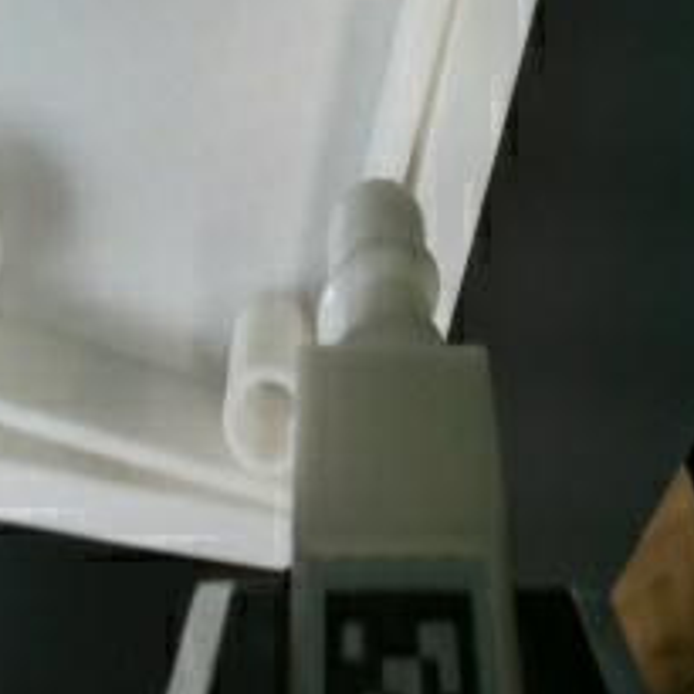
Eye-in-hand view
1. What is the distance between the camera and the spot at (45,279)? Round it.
Somewhere near 20 centimetres.
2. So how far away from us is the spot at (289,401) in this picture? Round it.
The depth is 22 centimetres.
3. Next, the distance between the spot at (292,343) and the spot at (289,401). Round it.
Around 2 centimetres.
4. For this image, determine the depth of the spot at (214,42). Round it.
The spot at (214,42) sits about 17 centimetres away.
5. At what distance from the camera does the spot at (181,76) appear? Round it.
17 centimetres.
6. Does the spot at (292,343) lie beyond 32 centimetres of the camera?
no
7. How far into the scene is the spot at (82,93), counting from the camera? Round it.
18 centimetres.
